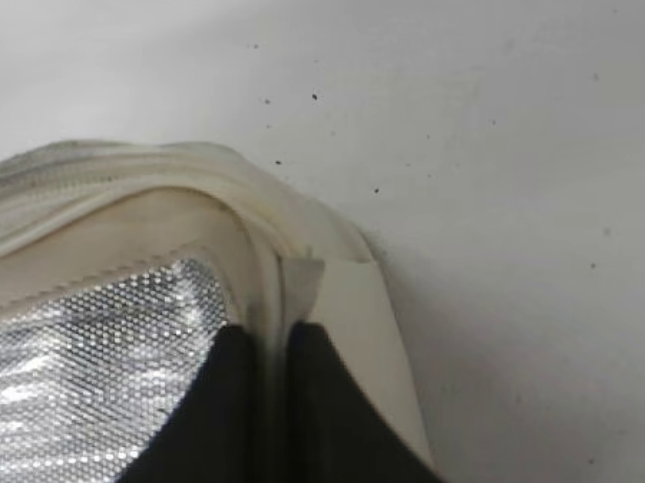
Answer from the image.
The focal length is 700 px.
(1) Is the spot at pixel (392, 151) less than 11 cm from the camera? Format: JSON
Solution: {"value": false}
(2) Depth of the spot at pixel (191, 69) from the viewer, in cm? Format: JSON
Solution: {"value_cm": 27.1}
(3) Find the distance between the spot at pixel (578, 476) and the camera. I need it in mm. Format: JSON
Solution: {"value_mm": 231}
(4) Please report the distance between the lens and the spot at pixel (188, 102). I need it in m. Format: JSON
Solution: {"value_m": 0.271}
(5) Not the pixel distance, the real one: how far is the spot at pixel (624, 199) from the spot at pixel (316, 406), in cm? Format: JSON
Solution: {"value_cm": 17.3}
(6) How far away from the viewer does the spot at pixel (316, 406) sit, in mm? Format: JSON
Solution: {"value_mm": 92}
